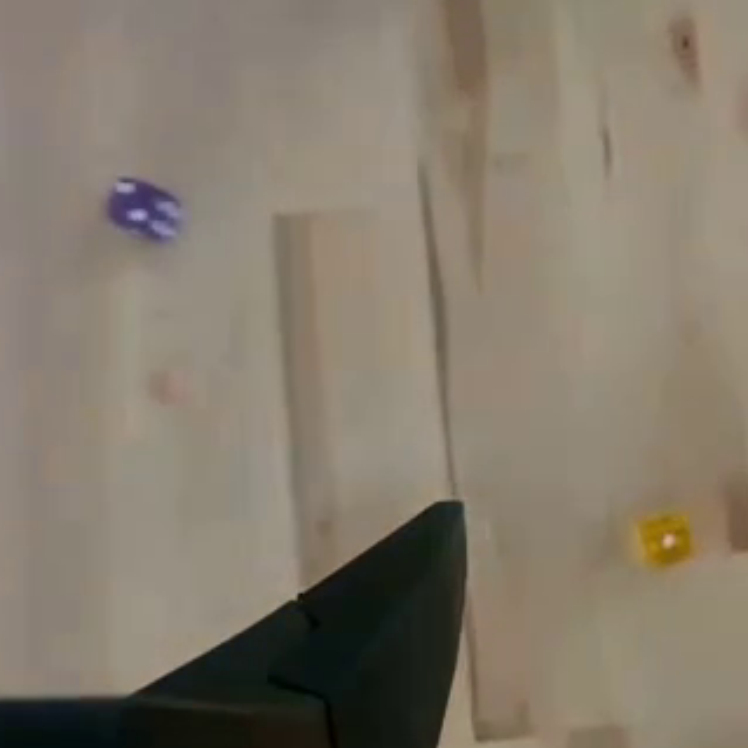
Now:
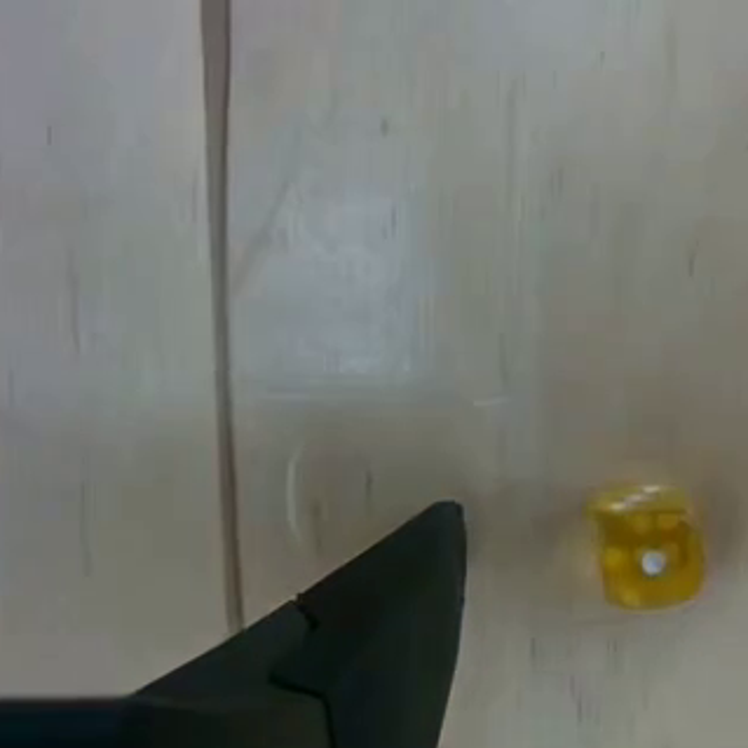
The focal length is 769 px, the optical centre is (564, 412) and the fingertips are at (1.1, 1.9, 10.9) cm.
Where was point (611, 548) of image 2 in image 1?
[646, 536]
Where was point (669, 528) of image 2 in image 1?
[674, 524]
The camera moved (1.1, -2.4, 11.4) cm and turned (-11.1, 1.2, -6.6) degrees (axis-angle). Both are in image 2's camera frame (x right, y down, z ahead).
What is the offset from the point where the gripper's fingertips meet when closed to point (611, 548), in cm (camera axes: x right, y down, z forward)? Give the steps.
Match in image 1: (646, 536)
Lens distortion: small
With the camera's turn undone = (646, 536) rotated by (11.1, -1.2, 6.6) degrees = (623, 394)
Disparity in y = 394 − 548 = -154 px
Pixels from centre = 394 − 412 = -18 px
Depth = (focal length × move down − pixels from centre × move ahead) ÷ disparity = (769 × (-2.4) − (-18) × 11.4) ÷ (-154) = (-1845.6 − (-205.2)) ÷ (-154) = -1640.4 ÷ (-154) = 10.7 cm
Right of the camera = (x − centre x) × depth ÷ focal length = (611 − 564) × 10.7 ÷ 769 = 0.7 cm
Down from the camera = (y − centre y) × depth ÷ focal length = (548 − 412) × 10.7 ÷ 769 = 1.9 cm
Offset = (right, down, depth) − fingertips = (0.7, 1.9, 10.7) − (1.1, 1.9, 10.9) = (-0.4, 0.0, -0.2) cm
Is that point where the fingertips would close? yes
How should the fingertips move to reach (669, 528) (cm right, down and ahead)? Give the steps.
Match in image 1: (674, 524)
Lens distortion: small
With the camera's turn undone = (674, 524) rotated by (11.1, -1.2, 6.6) degrees = (652, 385)
Disparity in y = 385 − 528 = -143 px
Pixels from centre = 385 − 412 = -27 px
Depth = (focal length × move down − pixels from centre × move ahead) ÷ disparity = (769 × (-2.4) − (-27) × 11.4) ÷ (-143) = (-1845.6 − (-307.8)) ÷ (-143) = -1537.8 ÷ (-143) = 10.8 cm
Right of the camera = (x − centre x) × depth ÷ focal length = (669 − 564) × 10.8 ÷ 769 = 1.5 cm
Down from the camera = (y − centre y) × depth ÷ focal length = (528 − 412) × 10.8 ÷ 769 = 1.6 cm
Offset = (right, down, depth) − fingertips = (1.5, 1.6, 10.8) − (1.1, 1.9, 10.9) = (0.4, -0.3, -0.1) cm
Is that point where the fingertips would close? yes
